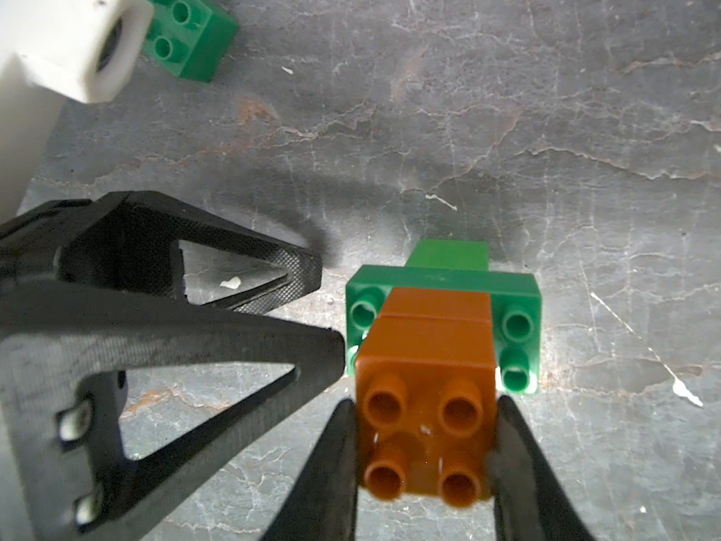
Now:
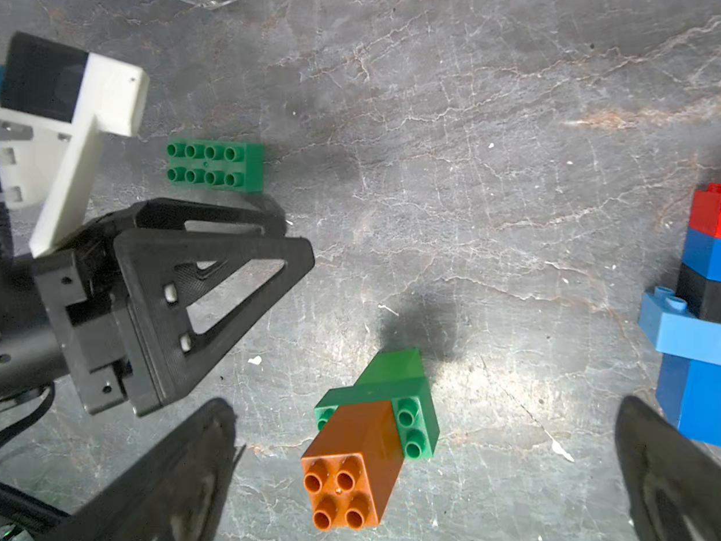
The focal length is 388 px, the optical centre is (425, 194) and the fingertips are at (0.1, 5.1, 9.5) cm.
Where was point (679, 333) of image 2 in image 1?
out of view
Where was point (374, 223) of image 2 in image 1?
[425, 67]
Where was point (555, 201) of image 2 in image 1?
[715, 26]
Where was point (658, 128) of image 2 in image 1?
out of view
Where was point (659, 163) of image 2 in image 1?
out of view
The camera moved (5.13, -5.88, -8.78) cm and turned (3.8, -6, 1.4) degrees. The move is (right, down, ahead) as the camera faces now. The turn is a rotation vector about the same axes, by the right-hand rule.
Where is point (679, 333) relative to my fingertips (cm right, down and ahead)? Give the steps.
Same point in image 1: out of view, so can't triangulate
Depth ≈ 19.1 cm
Right of the camera ≈ 12.5 cm
Down from the camera ≈ 6.4 cm
Offset = (right, down, depth) - fingertips = (12.5, 6.4, 19.1) - (0.1, 5.1, 9.5) = (12.4, 1.3, 9.6) cm
Between the fingers? no
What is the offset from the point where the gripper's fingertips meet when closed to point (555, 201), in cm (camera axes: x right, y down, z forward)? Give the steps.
Same point in image 1: (715, 26)
Lens distortion: small
Corrected for the turn = (715, 26) rotated by (-3.8, 6, -1.4) degrees = (770, 35)
Disparity in x = 770 - 555 = 215 px
Pixels from centre = 770 - 425 = 345 px
Depth = (focal length * move right - pixels from centre * move ahead) / disparity = (388 * 5.13 - 345 * (-8.78)) / 215 = (1990.44 - (-3029.1)) / 215 = 5019.54 / 215 = 23.3 cm
Right of the camera = (x - centre x) * depth / focal length = (555 - 425) * 23.3 / 388 = 7.8 cm
Down from the camera = (y - centre y) * depth / focal length = (201 - 194) * 23.3 / 388 = 0.4 cm
Offset = (right, down, depth) - fingertips = (7.8, 0.4, 23.3) - (0.1, 5.1, 9.5) = (7.7, -4.7, 13.8) cm
Between the fingers? no
